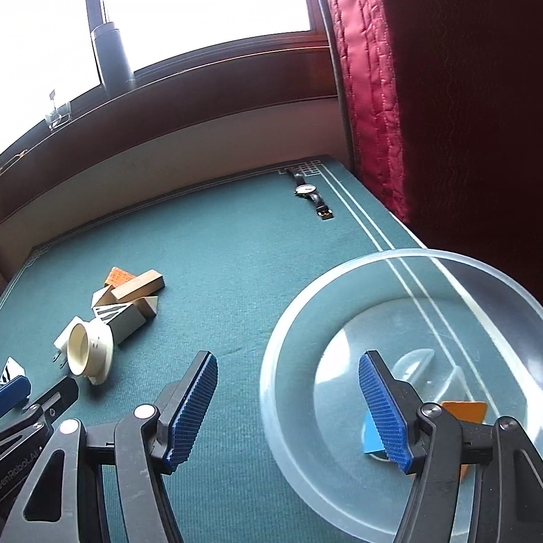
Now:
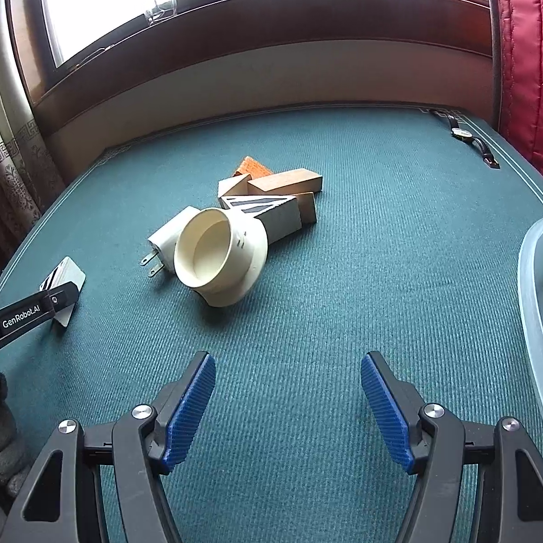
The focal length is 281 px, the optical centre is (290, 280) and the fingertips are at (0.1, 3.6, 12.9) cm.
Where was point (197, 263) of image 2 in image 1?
[82, 357]
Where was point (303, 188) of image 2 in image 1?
[146, 290]
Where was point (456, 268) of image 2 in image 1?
[248, 335]
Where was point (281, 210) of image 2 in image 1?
[124, 315]
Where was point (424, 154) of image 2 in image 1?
[258, 226]
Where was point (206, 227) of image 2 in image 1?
[82, 334]
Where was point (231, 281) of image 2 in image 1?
[96, 370]
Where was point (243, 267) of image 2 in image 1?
[101, 359]
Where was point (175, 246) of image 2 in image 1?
[67, 349]
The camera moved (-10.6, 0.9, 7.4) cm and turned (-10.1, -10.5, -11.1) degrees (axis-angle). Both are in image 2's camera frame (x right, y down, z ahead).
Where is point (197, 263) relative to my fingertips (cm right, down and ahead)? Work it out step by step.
Same point in image 1: (82, 357)
Lens distortion: too large to triangulate
Estimated depth ~ 17.1 cm
Right of the camera ~ -5.9 cm
Down from the camera ~ -1.1 cm
Offset = (right, down, depth) - fingertips = (-5.9, -1.1, 17.1) - (0.1, 3.6, 12.9) = (-6.0, -4.7, 4.2) cm
Between the fingers? no
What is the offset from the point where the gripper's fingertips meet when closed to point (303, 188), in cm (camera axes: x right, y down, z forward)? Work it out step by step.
Same point in image 1: (146, 290)
Lens distortion: too large to triangulate
Estimated depth ~ 22.0 cm
Right of the camera ~ 1.1 cm
Down from the camera ~ -7.5 cm
Offset = (right, down, depth) - fingertips = (1.1, -7.5, 22.0) - (0.1, 3.6, 12.9) = (1.0, -11.1, 9.1) cm
Between the fingers? no
